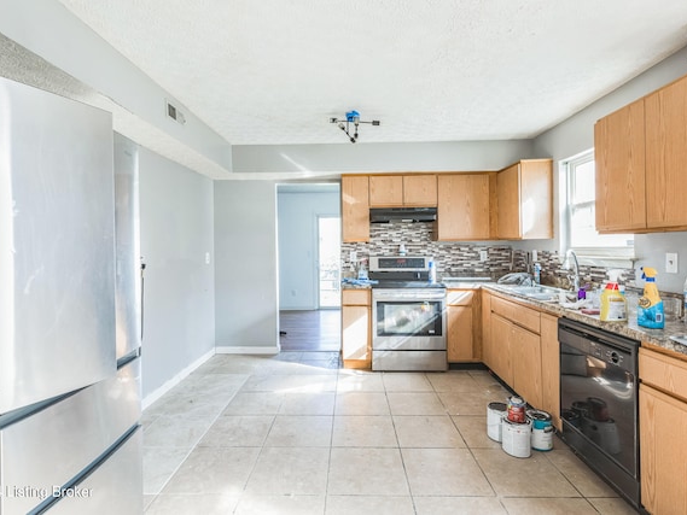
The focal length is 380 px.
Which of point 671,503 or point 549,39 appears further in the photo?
point 549,39

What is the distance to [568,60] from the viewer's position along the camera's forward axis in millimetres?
2306

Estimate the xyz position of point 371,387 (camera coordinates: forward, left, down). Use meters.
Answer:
(3.44, -0.26, 1.19)

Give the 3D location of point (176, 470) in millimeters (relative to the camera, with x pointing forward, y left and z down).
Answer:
(2162, 952, 1224)

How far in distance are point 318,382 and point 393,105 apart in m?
2.54

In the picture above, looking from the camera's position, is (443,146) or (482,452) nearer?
(482,452)

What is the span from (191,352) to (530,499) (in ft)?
10.6

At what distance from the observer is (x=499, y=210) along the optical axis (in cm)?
405

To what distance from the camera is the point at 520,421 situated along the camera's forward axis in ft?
7.54

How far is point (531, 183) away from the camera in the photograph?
11.8 feet

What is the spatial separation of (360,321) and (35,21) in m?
3.25

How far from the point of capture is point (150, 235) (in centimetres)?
307

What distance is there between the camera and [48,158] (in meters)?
1.09

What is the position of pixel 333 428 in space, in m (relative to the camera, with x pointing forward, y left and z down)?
(2.64, 0.07, 1.20)

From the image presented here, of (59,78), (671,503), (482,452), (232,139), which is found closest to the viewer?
(671,503)

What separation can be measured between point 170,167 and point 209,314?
177 cm

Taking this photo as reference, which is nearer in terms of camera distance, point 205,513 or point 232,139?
point 205,513

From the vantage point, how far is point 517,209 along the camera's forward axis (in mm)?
3635

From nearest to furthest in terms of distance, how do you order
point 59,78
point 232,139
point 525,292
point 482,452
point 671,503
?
point 671,503
point 59,78
point 482,452
point 525,292
point 232,139

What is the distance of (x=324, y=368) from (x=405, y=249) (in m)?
1.63

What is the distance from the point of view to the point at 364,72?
7.97ft

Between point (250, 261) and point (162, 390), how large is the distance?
5.80 ft

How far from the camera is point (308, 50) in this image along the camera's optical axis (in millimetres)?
2138
